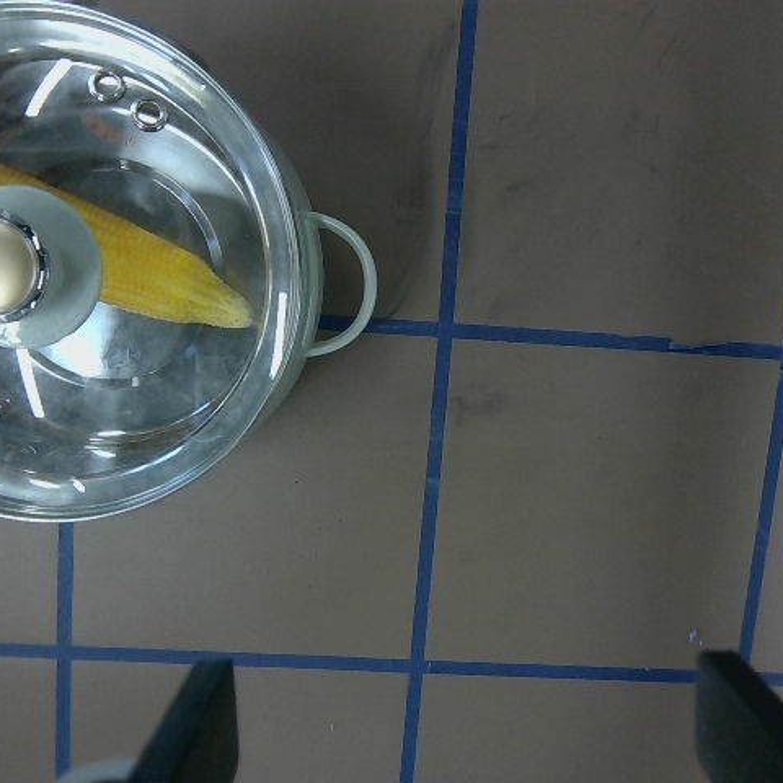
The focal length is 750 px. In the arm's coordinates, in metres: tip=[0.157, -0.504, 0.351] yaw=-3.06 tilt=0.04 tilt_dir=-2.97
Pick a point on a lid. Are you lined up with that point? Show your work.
Lid: at (90, 268)
Going straight down, the gripper lands at: (401, 431)
Error right in the image ≈ -0.136 m
Error up in the image ≈ 0.098 m
Image right, in the arm's axes = (cos(yaw), sin(yaw)) = (cos(-3.06), sin(-3.06)) = (-0.997, -0.082)
Image up, in the arm's axes = (-sin(yaw), cos(yaw)) = (0.082, -0.997)
Move = error right * image right + error up * image up = -0.136 * (-0.997, -0.082) + 0.098 * (0.082, -0.997) = (0.144, -0.087) m
New position = tip + move = (0.157, -0.504) + (0.144, -0.087) = (0.301, -0.591) m
Distance to move = sqrt(0.144^2 + (-0.087)^2) = 0.168 m
Lined up (within 0.02 m)? 0.168 >= 0.02, so no
